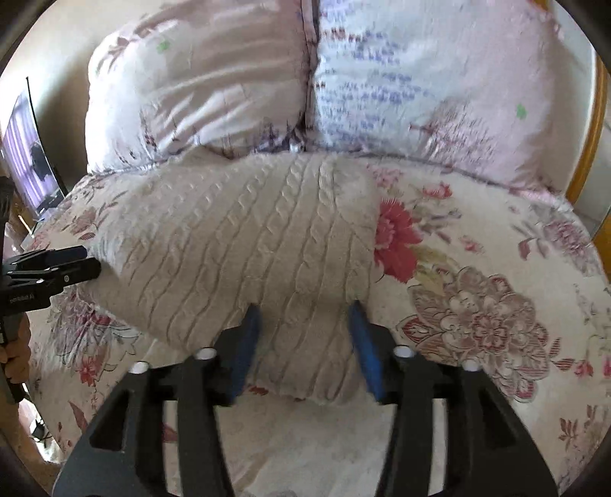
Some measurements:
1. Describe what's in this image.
A cream cable-knit garment lies on a floral bedspread in front of two pillows, with dark gripper jaws in the foreground and another gripper at the left edge.
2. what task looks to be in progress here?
Folding a knitted garment
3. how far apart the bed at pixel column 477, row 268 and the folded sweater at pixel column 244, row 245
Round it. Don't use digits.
Nineteen centimetres.
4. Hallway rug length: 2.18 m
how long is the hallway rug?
2.18 m
